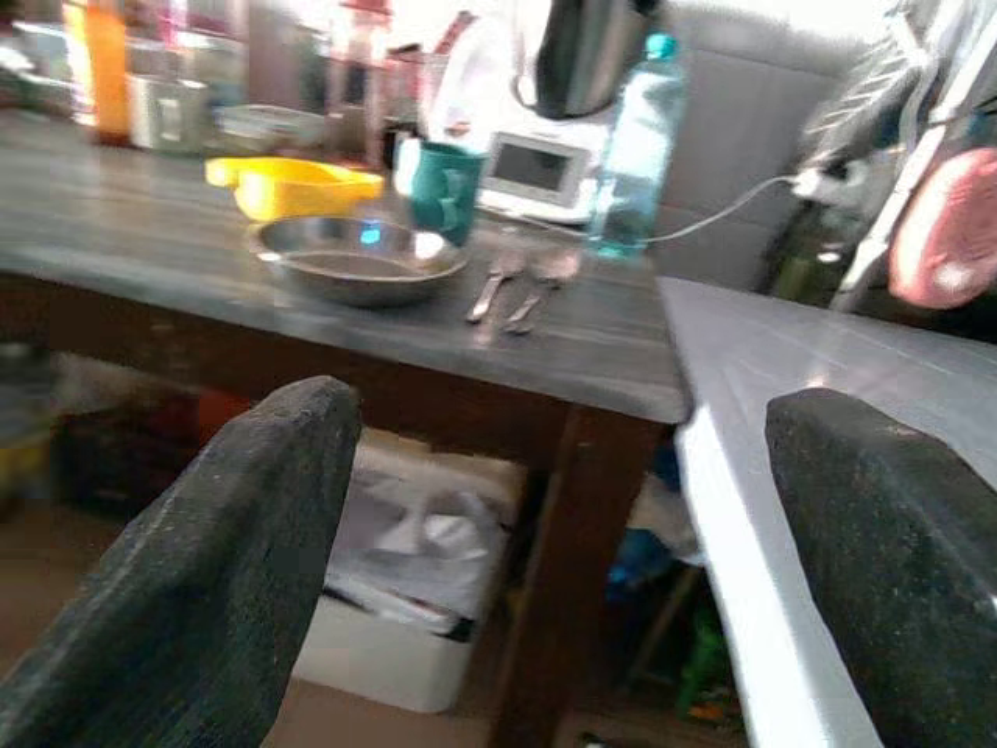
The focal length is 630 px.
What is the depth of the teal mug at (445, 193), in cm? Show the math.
True span: about 7.8 cm
Edge pixels: (394, 184), (476, 199)
Apparent span = sqrt((476 - 394)^2 + (199 - 184)^2) = 83 px
Depth = focal length * true span / apparent span = 630 * 7.8 / 83 = 59.2 cm
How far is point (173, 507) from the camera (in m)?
0.063
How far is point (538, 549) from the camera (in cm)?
50.6
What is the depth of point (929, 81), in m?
0.707
